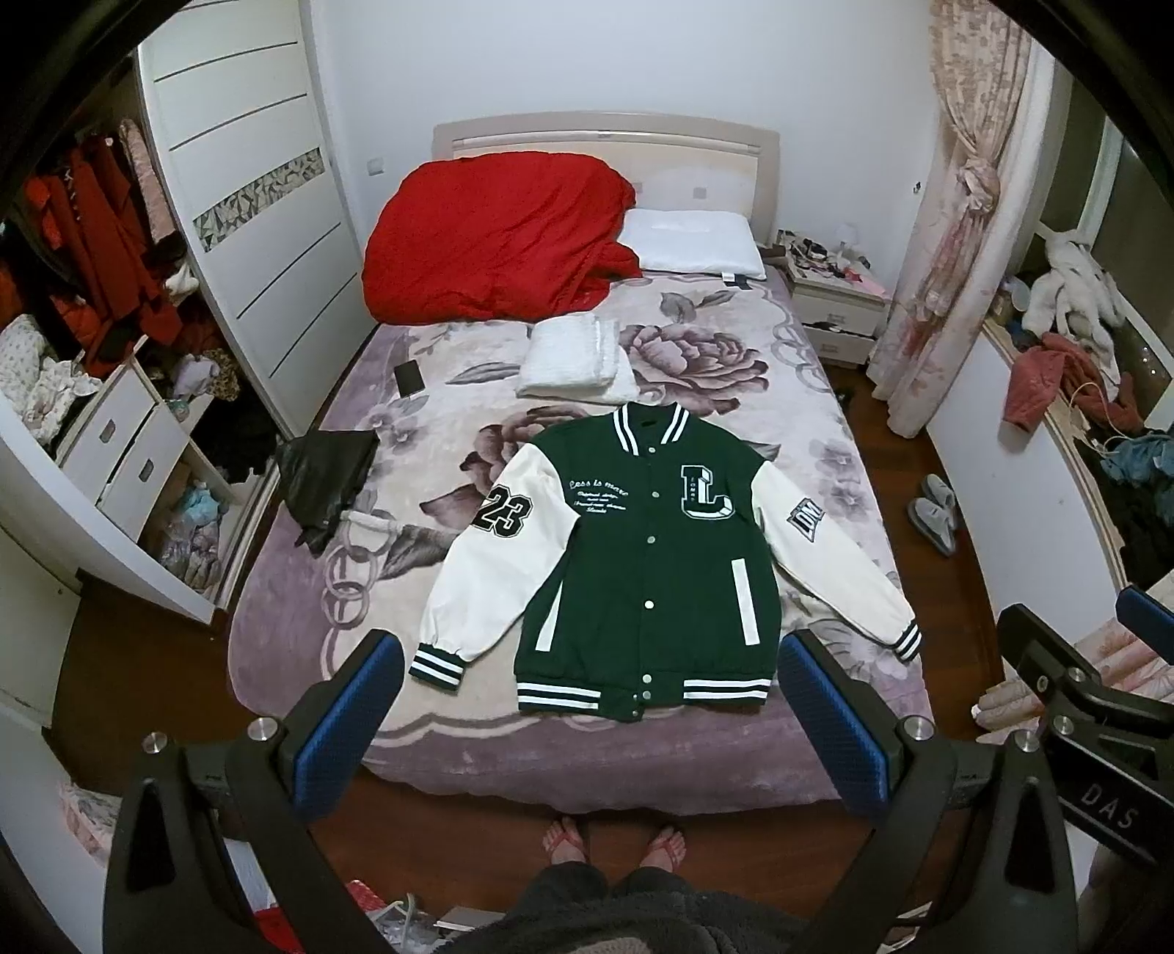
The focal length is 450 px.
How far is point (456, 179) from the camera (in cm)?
129.5
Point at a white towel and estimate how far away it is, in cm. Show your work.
Pixel: (577, 359)
Opposite edges: (527, 352), (628, 360)
Apparent size = sqrt((628 - 527)**2 + (360 - 352)**2) = 101 px
Physical size ~ 26.8 cm
Distance = focal length * physical size / apparent size = 450 * 26.8 / 101 = 119.4 cm
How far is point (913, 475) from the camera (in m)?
1.58
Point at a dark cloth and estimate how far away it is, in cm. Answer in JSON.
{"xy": [323, 468], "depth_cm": 91.9}
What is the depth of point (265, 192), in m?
1.07
